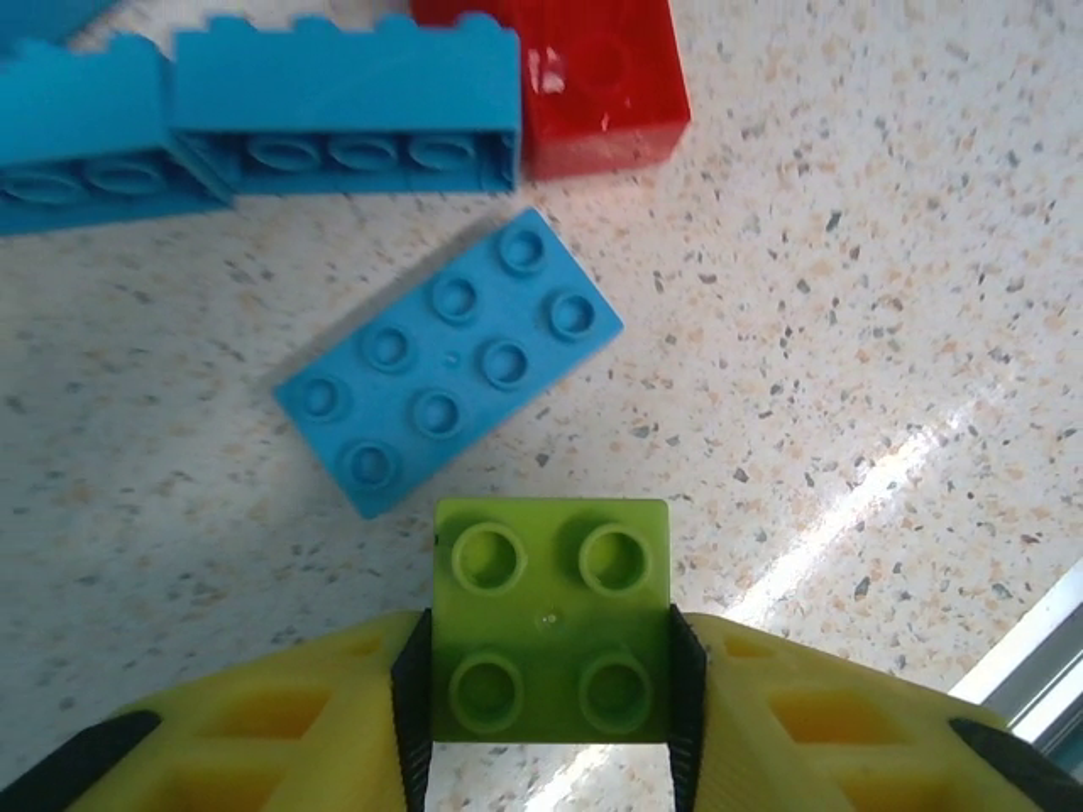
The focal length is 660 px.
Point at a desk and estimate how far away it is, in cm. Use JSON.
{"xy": [880, 254], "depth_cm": 15.6}
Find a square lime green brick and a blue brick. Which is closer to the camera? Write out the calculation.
Square lime green brick: pixel (547, 567), depth ≈ 9.3 cm
Blue brick: pixel (449, 361), depth ≈ 12.8 cm
Comparison: 9.3 < 12.8
Closer: square lime green brick
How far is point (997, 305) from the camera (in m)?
0.156
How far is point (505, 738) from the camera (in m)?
0.090
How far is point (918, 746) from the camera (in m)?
0.057
